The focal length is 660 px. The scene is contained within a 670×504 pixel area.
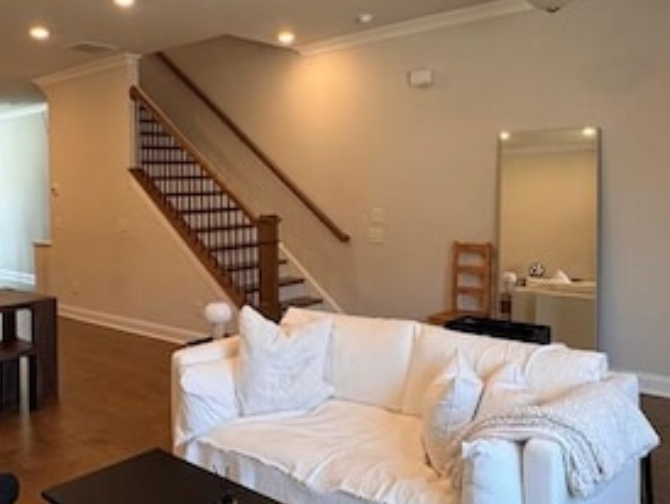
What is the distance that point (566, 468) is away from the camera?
7.57 ft

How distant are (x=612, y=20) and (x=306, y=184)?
3.36 metres

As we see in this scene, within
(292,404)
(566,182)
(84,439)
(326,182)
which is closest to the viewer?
(292,404)

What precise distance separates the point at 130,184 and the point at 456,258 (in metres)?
3.69

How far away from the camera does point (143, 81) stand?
8.42 meters

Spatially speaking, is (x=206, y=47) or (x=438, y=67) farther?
(x=206, y=47)

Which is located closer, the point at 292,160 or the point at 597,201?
the point at 597,201

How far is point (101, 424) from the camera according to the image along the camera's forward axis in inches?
177

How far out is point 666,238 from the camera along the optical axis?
186 inches

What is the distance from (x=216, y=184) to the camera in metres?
7.14

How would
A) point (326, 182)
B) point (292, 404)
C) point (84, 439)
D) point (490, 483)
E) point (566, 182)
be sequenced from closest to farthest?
point (490, 483), point (292, 404), point (84, 439), point (566, 182), point (326, 182)

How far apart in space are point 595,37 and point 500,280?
6.66ft

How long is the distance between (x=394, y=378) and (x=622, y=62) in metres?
3.03

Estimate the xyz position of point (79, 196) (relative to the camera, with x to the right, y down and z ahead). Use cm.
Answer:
(-308, -71, 801)

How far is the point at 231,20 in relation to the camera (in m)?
5.69

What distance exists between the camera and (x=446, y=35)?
563 cm

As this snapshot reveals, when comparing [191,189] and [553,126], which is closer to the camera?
[553,126]

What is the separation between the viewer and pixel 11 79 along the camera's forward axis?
27.0 ft

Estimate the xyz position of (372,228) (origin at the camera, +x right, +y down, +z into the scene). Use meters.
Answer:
(0.37, -0.26, 6.40)

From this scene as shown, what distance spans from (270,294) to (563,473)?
4051mm

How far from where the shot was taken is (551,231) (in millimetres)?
5172

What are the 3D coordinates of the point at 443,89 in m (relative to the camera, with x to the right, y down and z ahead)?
(0.96, -1.46, 5.72)

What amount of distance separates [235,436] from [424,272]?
322cm
